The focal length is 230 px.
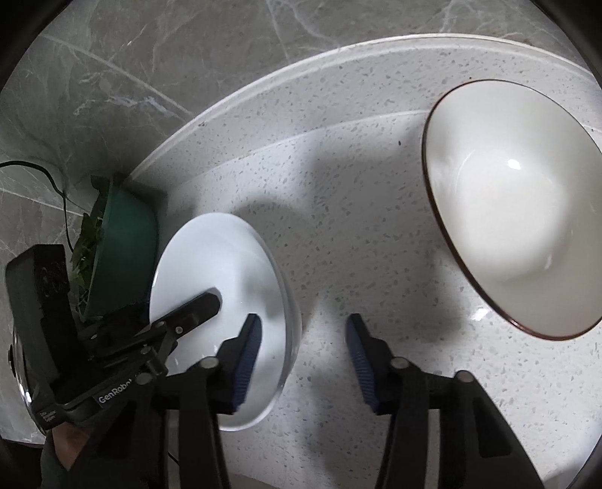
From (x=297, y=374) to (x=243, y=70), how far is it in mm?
223

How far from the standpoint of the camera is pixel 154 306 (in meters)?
0.142

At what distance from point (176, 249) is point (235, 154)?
12.0cm

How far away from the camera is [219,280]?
6.55 inches

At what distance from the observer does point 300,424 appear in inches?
4.95

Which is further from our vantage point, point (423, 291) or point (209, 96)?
point (209, 96)

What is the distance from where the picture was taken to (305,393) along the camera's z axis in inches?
5.12

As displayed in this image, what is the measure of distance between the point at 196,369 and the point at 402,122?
0.190m

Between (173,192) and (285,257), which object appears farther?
(173,192)

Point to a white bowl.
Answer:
(516, 211)

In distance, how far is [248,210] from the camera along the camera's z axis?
184 millimetres

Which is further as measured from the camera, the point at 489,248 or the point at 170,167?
the point at 170,167

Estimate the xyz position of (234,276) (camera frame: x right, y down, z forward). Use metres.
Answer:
(-0.050, 0.012, 0.165)

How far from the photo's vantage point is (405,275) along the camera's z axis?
0.389ft

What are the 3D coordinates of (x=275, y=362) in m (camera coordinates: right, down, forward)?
(-0.017, 0.067, 0.138)

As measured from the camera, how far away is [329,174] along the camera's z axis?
6.09 inches

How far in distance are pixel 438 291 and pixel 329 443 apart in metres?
0.117

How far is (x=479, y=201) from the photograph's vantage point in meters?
0.103
